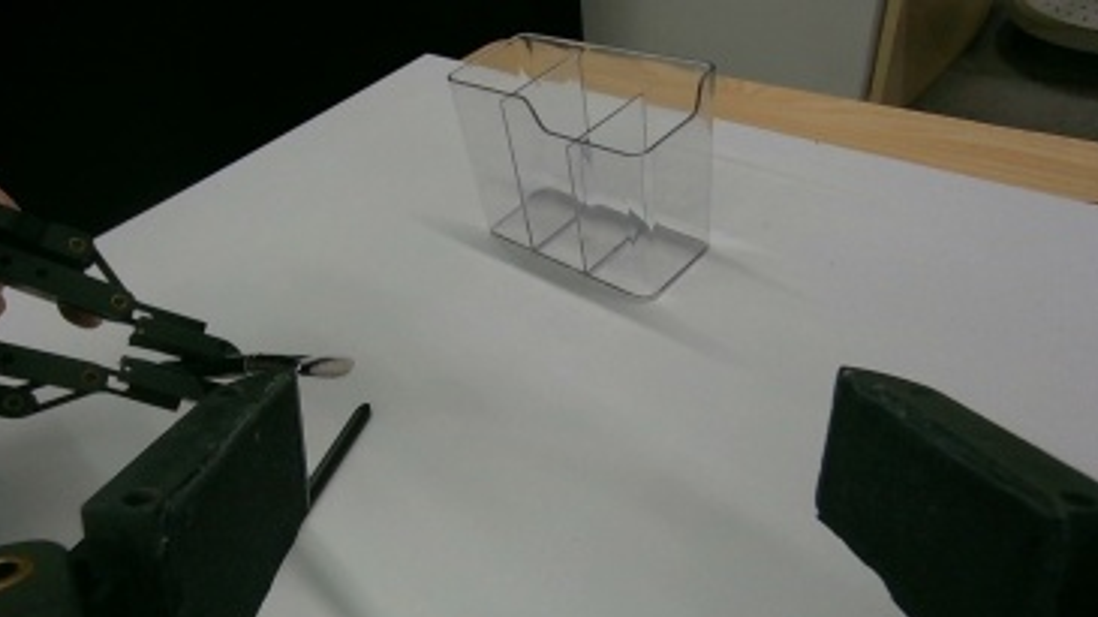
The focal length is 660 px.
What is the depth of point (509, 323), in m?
0.351
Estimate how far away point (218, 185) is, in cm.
54.0
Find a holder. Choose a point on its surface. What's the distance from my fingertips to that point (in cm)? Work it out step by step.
Where the fingertips would meet: at (556, 398), depth ≈ 11.2 cm
Holder: at (561, 100), depth ≈ 35.7 cm
Forward = object depth − fingertip depth = 35.7 − 11.2 = 24.5 cm
Right of the fingertips ≈ 2.2 cm
Down from the fingertips ≈ -14.8 cm
Distance = √(forward² + right² + down²) = √(24.5² + 2.2² + (-14.8)²) = 28.7 cm
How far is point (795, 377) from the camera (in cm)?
29.0
